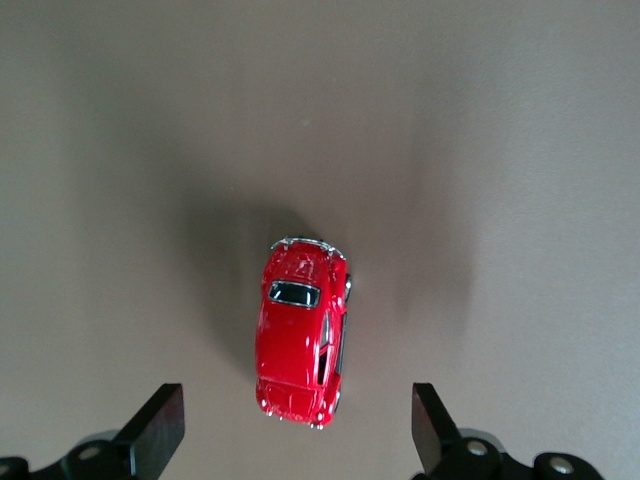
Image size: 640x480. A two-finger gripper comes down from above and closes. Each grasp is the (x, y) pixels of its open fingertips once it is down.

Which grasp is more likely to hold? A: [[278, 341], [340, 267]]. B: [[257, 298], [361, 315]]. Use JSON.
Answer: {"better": "B", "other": "too_narrow"}

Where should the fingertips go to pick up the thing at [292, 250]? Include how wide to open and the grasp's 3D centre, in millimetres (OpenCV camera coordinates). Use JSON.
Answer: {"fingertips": [[254, 322], [359, 343]], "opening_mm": 62, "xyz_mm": [-10, 49, 217]}

